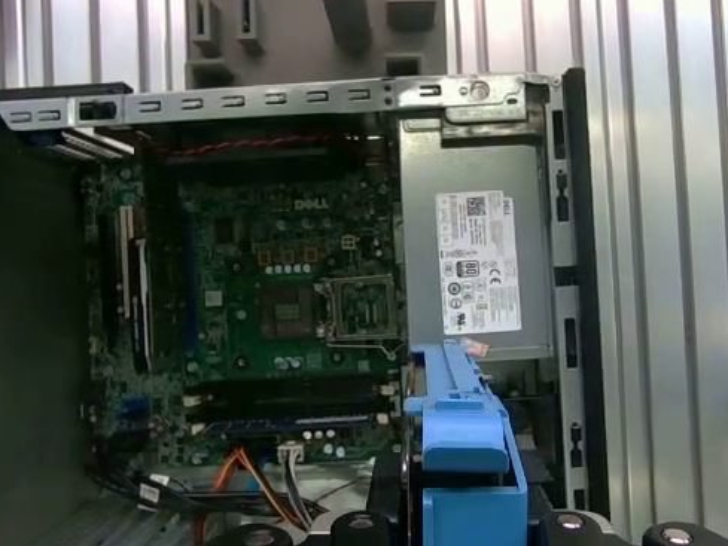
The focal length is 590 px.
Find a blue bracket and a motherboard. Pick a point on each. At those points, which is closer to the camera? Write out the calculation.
Blue bracket: pixel (477, 521), depth ≈ 12.0 cm
Motherboard: pixel (246, 308), depth ≈ 46.2 cm
Comparison: 12.0 < 46.2
Closer: blue bracket
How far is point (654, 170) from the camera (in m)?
0.490
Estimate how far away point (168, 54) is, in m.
0.487
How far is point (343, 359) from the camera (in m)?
0.462
